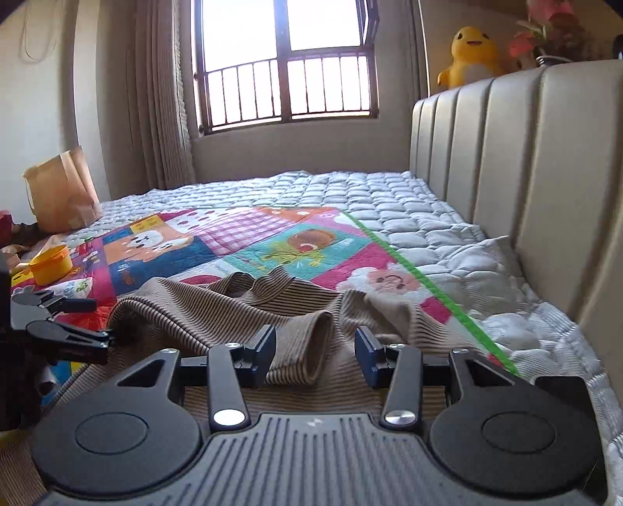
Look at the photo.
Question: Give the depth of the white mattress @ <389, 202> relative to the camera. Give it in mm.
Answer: 738

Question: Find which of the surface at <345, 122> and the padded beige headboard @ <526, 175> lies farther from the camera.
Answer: surface at <345, 122>

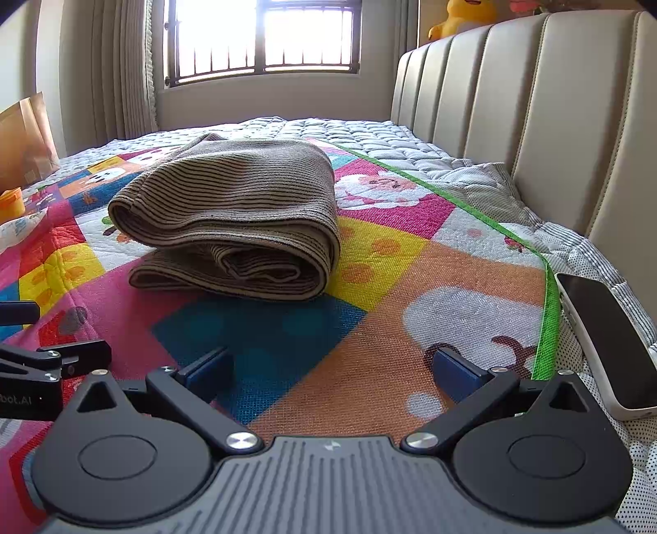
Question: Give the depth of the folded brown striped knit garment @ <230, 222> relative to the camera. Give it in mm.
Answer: 185

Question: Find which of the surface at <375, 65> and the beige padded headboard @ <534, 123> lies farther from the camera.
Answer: surface at <375, 65>

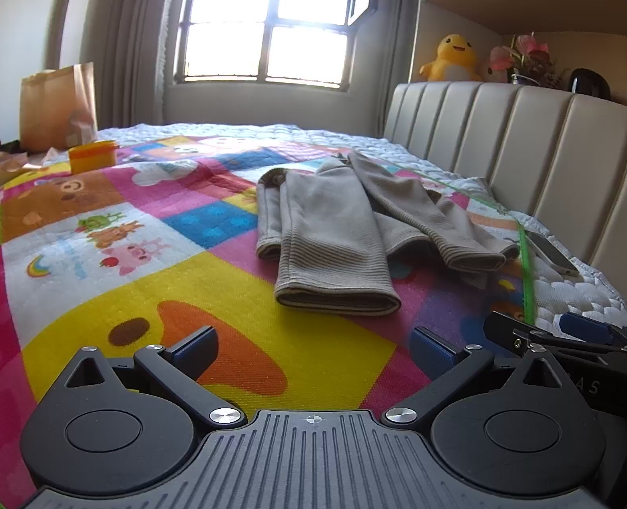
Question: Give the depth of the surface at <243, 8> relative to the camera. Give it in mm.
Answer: 1720

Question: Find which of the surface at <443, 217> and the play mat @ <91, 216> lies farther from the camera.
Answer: surface at <443, 217>

